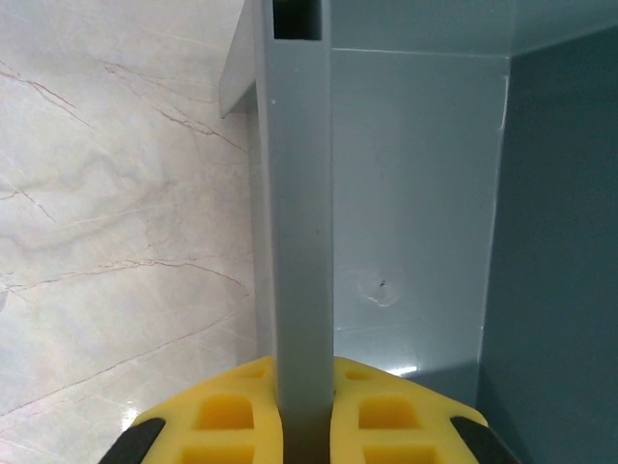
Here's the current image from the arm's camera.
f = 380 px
### Depth reading at pixel column 271, row 290? Round it.
6 cm

### Is pixel column 471, row 53 more than 34 cm from where the picture was taken? Yes or no?
no

### Which is closer to where the photo was taken from, pixel column 508, row 303 or pixel column 182, row 127?
pixel column 182, row 127

### What's the camera depth reading for pixel column 575, row 402? Round it.
17 cm

### Can you tell how far pixel column 515, row 31 is from the camera? Round it.
15 cm

